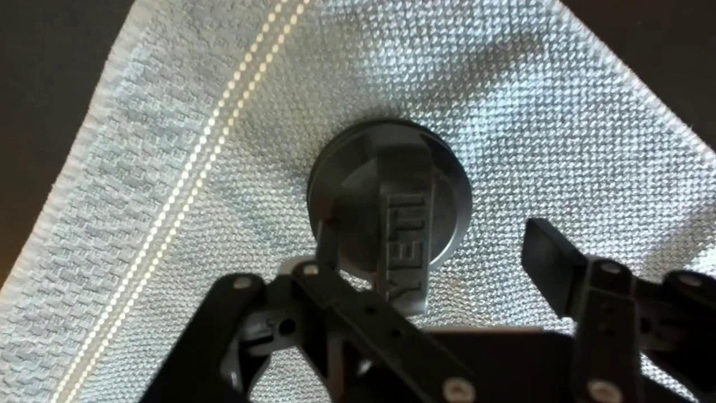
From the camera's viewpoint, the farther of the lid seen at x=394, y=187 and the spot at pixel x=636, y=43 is the spot at pixel x=636, y=43.
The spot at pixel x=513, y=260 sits 25 centimetres from the camera.
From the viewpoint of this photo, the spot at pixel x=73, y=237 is 23 centimetres away.
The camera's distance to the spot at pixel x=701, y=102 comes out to 22 centimetres.
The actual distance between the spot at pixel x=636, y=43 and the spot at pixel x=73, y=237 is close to 32 centimetres.
